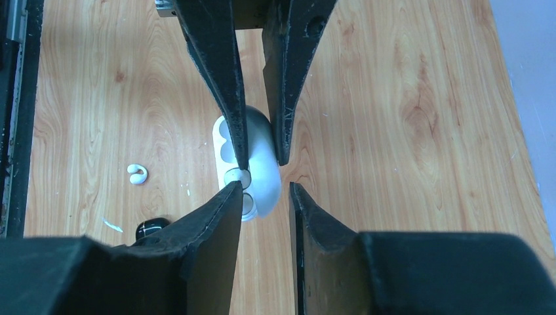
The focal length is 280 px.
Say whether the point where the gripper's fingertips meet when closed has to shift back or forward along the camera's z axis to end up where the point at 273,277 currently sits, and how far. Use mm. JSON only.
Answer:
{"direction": "forward", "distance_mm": 213}

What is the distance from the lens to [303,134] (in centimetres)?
40.2

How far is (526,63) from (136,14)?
584mm

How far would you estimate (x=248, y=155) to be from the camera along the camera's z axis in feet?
0.486

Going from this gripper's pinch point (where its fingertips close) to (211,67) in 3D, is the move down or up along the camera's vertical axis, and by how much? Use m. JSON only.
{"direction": "up", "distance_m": 0.052}

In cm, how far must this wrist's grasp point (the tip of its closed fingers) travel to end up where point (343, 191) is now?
26.1

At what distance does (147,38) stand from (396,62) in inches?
14.94

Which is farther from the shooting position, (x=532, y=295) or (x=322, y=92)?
(x=322, y=92)

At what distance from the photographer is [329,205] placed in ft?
1.259

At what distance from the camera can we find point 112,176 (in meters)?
0.379

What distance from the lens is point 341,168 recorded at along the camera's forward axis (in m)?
0.394

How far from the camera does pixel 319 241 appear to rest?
0.231 feet

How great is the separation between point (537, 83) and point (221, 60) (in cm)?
48.7

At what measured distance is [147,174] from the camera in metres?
0.381

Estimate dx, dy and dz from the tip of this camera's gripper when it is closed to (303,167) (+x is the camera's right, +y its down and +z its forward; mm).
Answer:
(46, -2, 243)

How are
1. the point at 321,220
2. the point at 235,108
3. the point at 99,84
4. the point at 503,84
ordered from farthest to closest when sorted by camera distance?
1. the point at 503,84
2. the point at 99,84
3. the point at 235,108
4. the point at 321,220

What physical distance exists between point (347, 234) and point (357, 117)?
0.355 metres

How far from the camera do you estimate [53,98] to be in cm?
39.6

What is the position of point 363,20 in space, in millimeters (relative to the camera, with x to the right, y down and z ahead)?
(140, -215, 442)

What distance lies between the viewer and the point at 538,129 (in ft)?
1.293

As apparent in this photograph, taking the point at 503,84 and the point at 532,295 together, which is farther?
the point at 503,84

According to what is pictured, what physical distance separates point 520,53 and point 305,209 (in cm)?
50.2

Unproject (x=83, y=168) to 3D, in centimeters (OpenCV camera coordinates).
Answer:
(-26.0, 1.8, 37.9)

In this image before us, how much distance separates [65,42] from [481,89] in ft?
2.069

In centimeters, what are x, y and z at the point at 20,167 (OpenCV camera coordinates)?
(-34.7, 1.6, 38.0)

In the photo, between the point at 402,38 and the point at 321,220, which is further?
the point at 402,38

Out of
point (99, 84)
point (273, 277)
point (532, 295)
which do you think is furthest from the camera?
point (99, 84)
